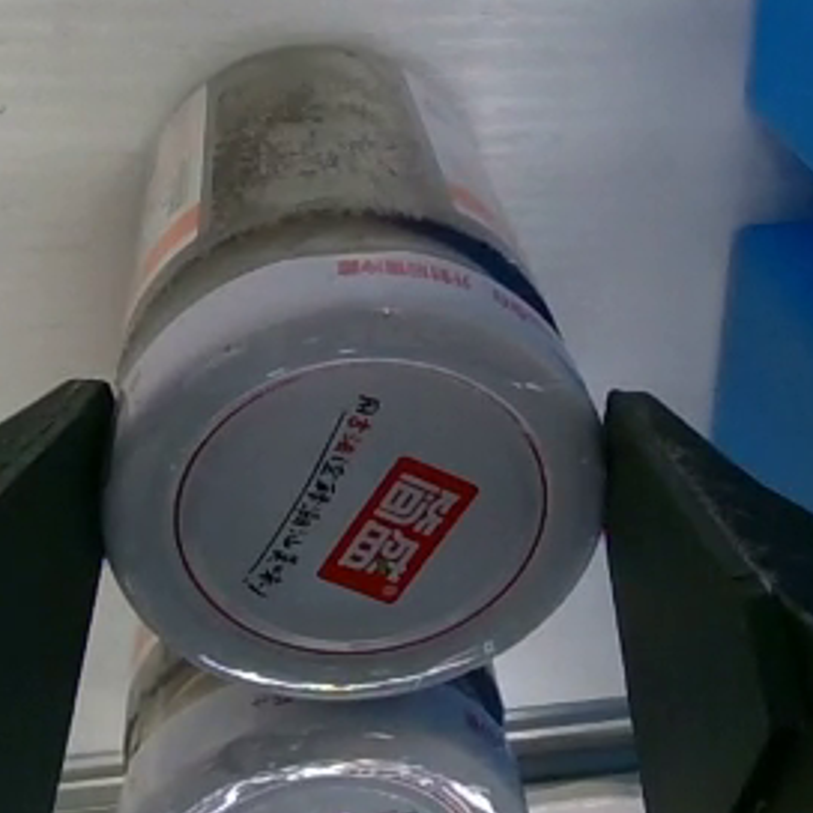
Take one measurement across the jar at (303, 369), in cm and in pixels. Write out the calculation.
True size ≈ 5.5 cm
Opposite edges: (126, 348), (592, 404)
Size in the image = √((592 − 126)² + (404 − 348)²) = 469 px
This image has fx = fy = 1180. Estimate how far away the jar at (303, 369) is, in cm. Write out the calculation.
Distance = focal length × true size / size in the image = 1180 × 5.5 / 469 = 13.8 cm
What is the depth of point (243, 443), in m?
0.132
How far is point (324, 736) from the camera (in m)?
0.156
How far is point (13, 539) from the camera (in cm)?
11.1
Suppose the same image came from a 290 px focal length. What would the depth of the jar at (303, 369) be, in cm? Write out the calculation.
Distance = focal length × true size / size in the image = 290 × 5.5 / 469 = 3.4 cm
